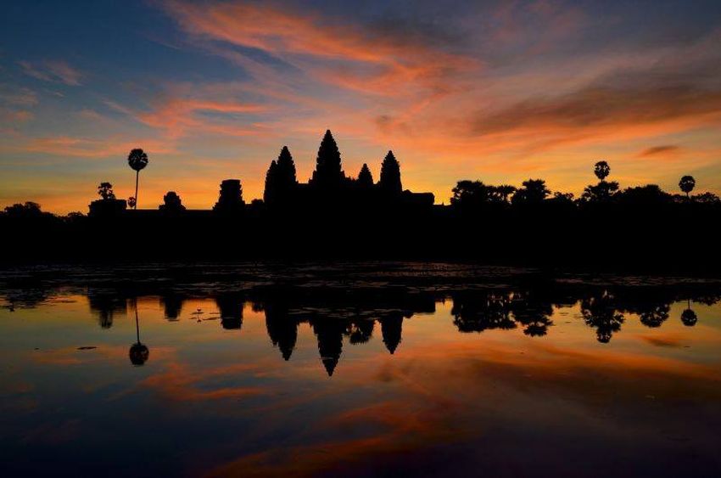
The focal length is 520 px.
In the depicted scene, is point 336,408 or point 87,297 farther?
point 87,297

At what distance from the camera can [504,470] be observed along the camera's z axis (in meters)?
4.53

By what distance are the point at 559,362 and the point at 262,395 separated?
476 centimetres

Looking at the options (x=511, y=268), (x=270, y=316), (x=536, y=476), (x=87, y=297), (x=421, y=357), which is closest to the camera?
(x=536, y=476)

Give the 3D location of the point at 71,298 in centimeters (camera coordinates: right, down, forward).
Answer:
(-981, 202, 1756)

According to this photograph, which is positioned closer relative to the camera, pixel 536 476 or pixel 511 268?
pixel 536 476

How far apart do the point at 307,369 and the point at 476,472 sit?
3939mm

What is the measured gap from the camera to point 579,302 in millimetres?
15984

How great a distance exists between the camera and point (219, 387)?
7012 millimetres

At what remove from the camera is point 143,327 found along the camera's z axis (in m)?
11.7

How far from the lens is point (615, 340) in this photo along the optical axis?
10.0 metres

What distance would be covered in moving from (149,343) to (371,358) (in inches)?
175

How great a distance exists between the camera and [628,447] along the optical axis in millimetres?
4992

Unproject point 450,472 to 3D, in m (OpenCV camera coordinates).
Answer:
(0.78, 2.03, 4.49)

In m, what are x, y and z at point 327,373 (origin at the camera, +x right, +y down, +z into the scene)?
(-0.49, 2.02, 7.80)

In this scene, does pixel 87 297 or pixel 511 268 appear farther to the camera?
pixel 511 268

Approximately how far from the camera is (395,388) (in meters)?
6.96

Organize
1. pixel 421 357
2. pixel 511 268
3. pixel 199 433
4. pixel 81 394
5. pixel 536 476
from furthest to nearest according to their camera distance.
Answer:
pixel 511 268 → pixel 421 357 → pixel 81 394 → pixel 199 433 → pixel 536 476

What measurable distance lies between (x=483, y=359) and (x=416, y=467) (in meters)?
4.30

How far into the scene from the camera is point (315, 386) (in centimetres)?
705

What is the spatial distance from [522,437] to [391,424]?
1.36 meters

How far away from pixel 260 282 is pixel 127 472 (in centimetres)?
1940

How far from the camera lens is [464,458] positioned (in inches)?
188
